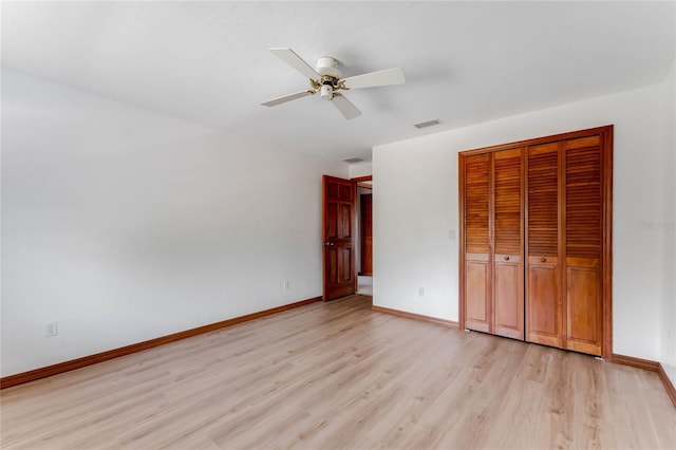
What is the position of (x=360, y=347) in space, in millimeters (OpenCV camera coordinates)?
(239, 1283, 3105)

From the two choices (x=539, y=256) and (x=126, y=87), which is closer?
(x=126, y=87)

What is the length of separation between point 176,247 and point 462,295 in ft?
11.2

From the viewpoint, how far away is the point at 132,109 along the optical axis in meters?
3.01

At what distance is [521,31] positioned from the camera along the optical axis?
73.6 inches

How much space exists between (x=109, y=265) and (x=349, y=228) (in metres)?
3.70

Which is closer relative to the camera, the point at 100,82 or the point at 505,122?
the point at 100,82

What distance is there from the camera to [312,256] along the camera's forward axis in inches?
197

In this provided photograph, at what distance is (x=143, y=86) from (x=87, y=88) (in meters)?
0.53

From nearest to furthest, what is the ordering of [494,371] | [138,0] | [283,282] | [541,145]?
[138,0] → [494,371] → [541,145] → [283,282]

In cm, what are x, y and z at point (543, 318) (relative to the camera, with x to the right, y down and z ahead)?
(214, 97, 307)

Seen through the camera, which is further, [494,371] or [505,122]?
[505,122]

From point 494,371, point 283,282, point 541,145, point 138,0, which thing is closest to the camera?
point 138,0

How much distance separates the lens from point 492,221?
3.42 metres

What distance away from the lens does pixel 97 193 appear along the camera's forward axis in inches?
110

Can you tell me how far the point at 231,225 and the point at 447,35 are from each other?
313cm

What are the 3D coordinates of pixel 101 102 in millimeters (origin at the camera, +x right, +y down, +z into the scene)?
(-2253, -1164, 2818)

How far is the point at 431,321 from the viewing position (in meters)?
3.87

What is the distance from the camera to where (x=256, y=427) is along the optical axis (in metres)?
1.86

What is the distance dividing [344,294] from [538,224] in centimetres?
334

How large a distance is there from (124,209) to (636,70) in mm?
4649

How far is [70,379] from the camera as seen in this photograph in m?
2.45

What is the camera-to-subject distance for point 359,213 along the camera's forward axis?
7.89 meters
